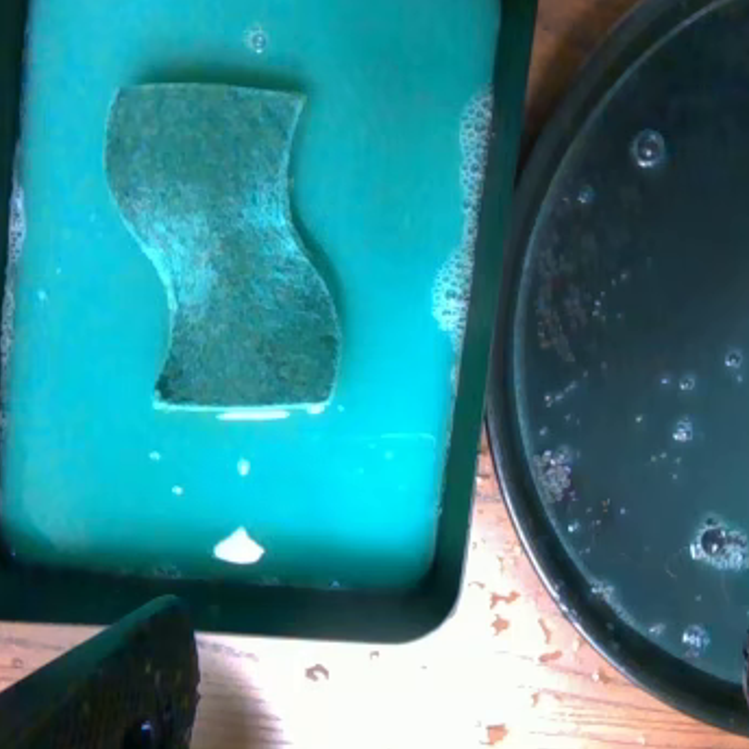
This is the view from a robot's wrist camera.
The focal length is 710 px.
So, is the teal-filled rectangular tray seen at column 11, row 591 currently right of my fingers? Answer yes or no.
no
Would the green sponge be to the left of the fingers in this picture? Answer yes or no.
yes
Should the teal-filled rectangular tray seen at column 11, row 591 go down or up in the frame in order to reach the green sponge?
up
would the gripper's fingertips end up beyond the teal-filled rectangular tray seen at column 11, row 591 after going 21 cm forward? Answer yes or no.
yes
